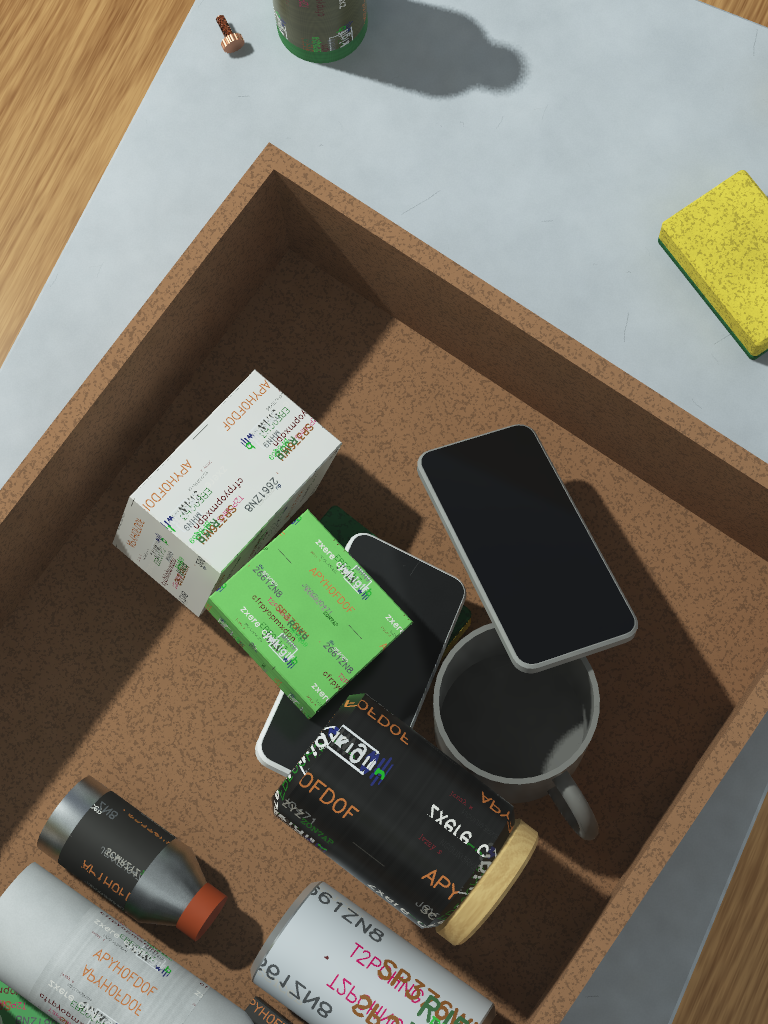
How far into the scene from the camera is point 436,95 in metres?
1.27

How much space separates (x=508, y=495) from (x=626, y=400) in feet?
0.28

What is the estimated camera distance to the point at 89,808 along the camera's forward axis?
1.11m

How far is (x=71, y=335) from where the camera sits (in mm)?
1233

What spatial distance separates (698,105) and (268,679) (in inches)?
17.60

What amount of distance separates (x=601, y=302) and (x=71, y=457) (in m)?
0.34

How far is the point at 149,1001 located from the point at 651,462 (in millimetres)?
409

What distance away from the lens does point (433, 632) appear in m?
1.13

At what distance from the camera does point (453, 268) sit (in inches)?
43.64

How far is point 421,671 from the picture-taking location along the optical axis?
111.6 centimetres

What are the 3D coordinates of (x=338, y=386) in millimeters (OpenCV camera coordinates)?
(-27, -76, 1216)

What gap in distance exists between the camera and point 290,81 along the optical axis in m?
1.27

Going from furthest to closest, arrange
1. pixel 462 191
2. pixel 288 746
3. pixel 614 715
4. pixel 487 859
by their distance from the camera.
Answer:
pixel 462 191 → pixel 614 715 → pixel 288 746 → pixel 487 859

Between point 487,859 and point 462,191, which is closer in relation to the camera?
point 487,859

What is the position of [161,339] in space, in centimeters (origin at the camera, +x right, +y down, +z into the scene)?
(-12.5, -9.7, 113.1)

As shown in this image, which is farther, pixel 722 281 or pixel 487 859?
pixel 722 281

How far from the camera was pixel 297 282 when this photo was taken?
48.58 inches
